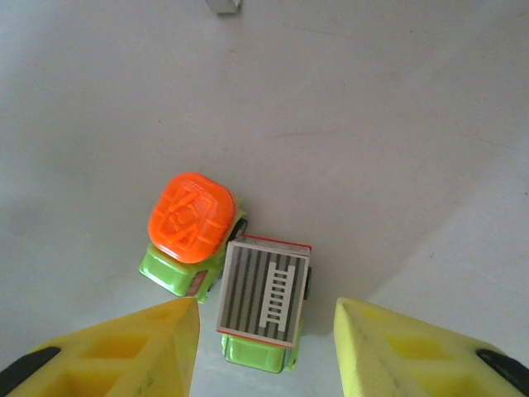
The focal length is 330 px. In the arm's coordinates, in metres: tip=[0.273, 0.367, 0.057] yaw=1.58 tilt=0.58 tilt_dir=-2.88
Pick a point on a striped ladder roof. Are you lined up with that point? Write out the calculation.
Striped ladder roof: at (264, 289)
Spot straight below the gripper: (270, 310)
Offset right in the image ≈ -0.001 m
Offset up in the image ≈ 0.006 m
Image right, in the arm's axes = (cos(yaw), sin(yaw)) = (cos(1.58), sin(1.58)) = (-0.009, 1.000)
Image up, in the arm's axes = (-sin(yaw), cos(yaw)) = (-1.000, -0.009)
Move = offset right * image right + offset up * image up = -0.001 * (-0.009, 1.000) + 0.006 * (-1.000, -0.009) = (-0.006, -0.001) m
New position = tip + move = (0.273, 0.367) + (-0.006, -0.001) = (0.267, 0.366) m
Distance to move = sqrt((-0.006)^2 + (-0.001)^2) = 0.006 m
Lined up (within 0.02 m)? 0.006 < 0.02, so yes
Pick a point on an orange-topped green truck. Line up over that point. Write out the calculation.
Orange-topped green truck: at (190, 219)
Spot straight below the gripper: (270, 310)
Offset right in the image ≈ -0.026 m
Offset up in the image ≈ 0.028 m
Image right, in the arm's axes = (cos(yaw), sin(yaw)) = (cos(1.58), sin(1.58)) = (-0.009, 1.000)
Image up, in the arm's axes = (-sin(yaw), cos(yaw)) = (-1.000, -0.009)
Move = offset right * image right + offset up * image up = -0.026 * (-0.009, 1.000) + 0.028 * (-1.000, -0.009) = (-0.028, -0.026) m
New position = tip + move = (0.273, 0.367) + (-0.028, -0.026) = (0.245, 0.341) m
Distance to move = sqrt((-0.028)^2 + (-0.026)^2) = 0.038 m
Already lined up (within 0.02 m)? 0.038 >= 0.02, so no
